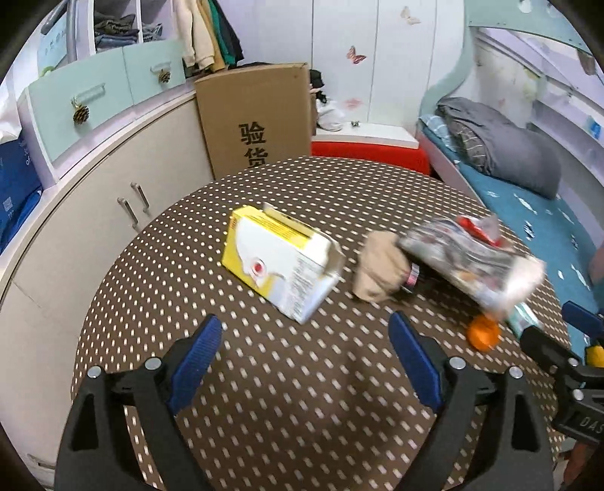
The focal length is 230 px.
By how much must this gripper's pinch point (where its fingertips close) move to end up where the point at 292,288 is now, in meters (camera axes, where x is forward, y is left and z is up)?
(0.034, 0.008, 0.009)

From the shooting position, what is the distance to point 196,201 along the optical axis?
278mm

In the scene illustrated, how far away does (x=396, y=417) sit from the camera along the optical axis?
119 millimetres

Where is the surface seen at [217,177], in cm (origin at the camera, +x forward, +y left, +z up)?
(100.0, 41.0, 35.3)

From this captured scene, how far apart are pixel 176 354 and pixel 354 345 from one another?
12.3 cm

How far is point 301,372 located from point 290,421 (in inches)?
1.44

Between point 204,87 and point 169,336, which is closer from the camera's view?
point 169,336

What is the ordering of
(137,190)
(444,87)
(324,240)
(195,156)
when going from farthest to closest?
1. (444,87)
2. (195,156)
3. (137,190)
4. (324,240)

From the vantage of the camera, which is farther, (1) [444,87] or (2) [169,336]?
(1) [444,87]

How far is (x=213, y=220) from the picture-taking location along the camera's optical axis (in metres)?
0.252

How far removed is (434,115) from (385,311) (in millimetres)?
1636

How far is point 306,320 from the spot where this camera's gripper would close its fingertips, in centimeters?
4.5

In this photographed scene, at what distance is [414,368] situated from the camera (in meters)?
0.079

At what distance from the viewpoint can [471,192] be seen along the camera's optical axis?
2.822 ft

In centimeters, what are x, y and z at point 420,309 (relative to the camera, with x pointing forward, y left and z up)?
(17.4, -9.7, -4.8)

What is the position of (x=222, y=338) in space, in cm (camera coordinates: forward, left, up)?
(16.1, 6.2, -6.6)

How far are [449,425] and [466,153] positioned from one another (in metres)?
1.328

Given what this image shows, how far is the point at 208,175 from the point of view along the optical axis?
3.166 feet

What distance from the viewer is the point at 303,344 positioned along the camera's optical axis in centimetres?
16.0

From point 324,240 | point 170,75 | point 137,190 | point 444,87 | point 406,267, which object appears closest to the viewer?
point 324,240

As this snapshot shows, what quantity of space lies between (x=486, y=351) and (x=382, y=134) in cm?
141.1

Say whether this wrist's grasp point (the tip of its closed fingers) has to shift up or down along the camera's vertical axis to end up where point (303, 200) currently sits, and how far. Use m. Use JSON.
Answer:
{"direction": "up", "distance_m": 0.096}

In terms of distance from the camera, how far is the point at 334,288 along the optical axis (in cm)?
19.1

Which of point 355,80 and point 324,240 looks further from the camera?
point 355,80

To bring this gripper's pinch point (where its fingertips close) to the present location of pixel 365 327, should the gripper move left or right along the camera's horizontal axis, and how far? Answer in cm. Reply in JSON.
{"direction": "right", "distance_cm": 4.7}

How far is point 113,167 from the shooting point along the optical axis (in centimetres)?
40.8

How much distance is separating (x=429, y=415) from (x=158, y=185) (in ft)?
2.668
